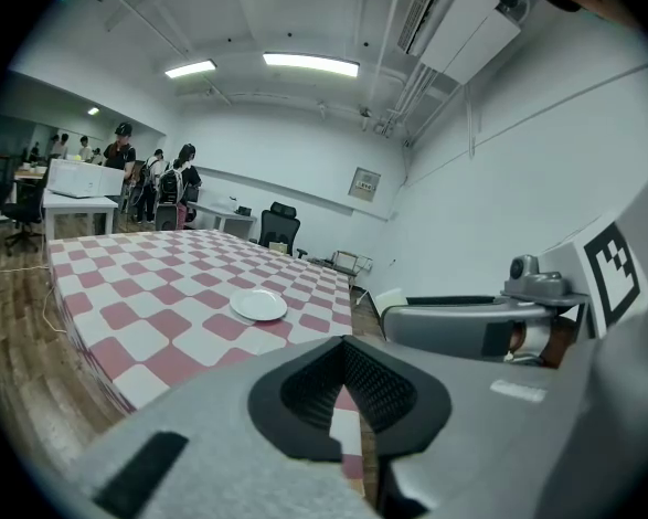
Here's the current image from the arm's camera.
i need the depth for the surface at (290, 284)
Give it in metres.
approx. 0.657m

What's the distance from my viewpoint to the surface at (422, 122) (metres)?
approx. 1.944m

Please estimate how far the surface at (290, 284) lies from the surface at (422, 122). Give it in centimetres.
approx. 314.9cm

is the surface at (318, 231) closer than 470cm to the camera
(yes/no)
yes

